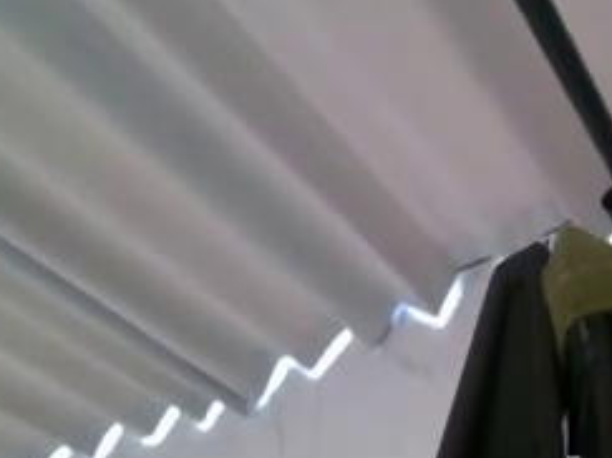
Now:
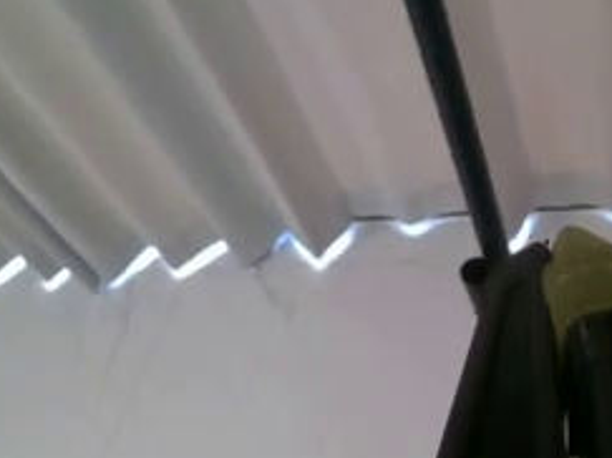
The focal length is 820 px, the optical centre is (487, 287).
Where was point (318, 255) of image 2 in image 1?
[436, 314]
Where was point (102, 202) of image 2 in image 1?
[229, 330]
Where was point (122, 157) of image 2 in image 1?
[236, 280]
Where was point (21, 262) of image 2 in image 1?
[174, 412]
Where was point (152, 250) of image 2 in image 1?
[286, 359]
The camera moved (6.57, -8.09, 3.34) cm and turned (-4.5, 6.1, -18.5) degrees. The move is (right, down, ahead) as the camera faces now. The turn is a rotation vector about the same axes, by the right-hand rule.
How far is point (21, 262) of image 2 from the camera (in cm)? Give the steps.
Same point in image 1: (174, 412)
Lens distortion: small
Without the rotation = (174, 412) rotated by (4.5, -6.1, 18.5) degrees = (58, 228)
Shift in x = 58 − 21 = 37 px
Pixels from centre = 58 − 487 = -429 px
Depth = (focal length × move right − pixels from centre × move ahead) ÷ shift = (820 × 6.57 − (-429) × 3.34) ÷ 37 = (5387.4 − (-1432.86)) ÷ 37 = 6820.26 ÷ 37 = 184.3 cm
